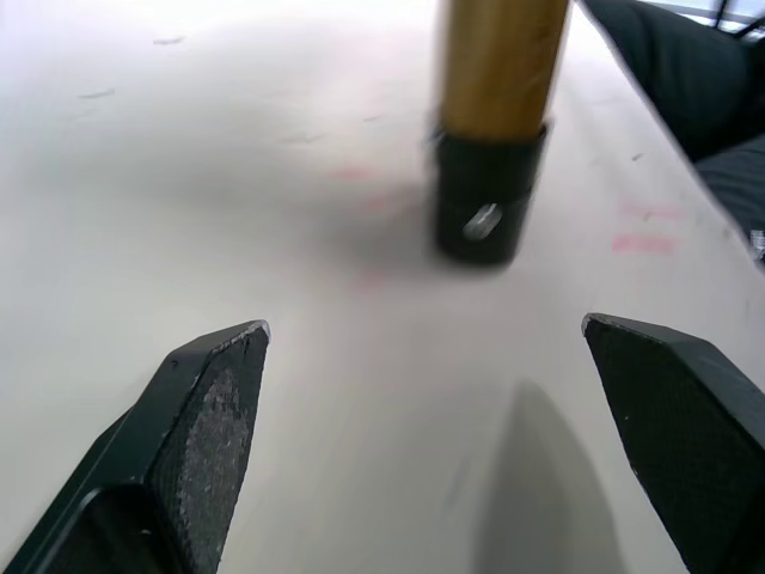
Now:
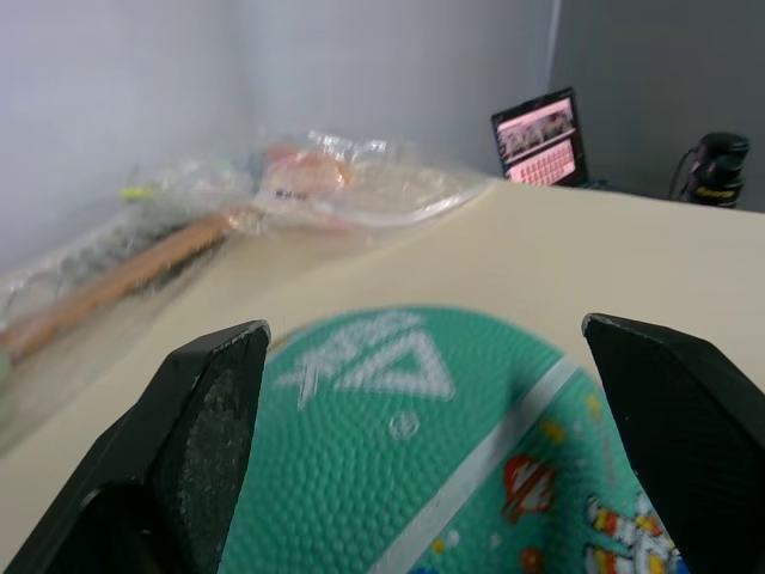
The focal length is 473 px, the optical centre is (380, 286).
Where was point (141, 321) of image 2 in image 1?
out of view
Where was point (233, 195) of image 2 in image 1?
out of view
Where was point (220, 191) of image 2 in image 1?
out of view
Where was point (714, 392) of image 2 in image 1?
on the gripper
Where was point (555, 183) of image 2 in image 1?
out of view
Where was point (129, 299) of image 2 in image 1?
out of view
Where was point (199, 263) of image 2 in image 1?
out of view
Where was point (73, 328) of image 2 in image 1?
out of view
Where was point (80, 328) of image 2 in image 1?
out of view
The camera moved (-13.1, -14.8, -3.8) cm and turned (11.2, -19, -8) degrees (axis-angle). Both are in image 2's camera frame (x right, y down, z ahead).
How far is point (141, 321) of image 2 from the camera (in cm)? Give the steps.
Same point in image 1: out of view, so can't triangulate
Depth by eye ≈ 38.5 cm
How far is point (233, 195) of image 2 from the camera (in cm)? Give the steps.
Same point in image 1: out of view, so can't triangulate
Depth by eye ≈ 50.1 cm
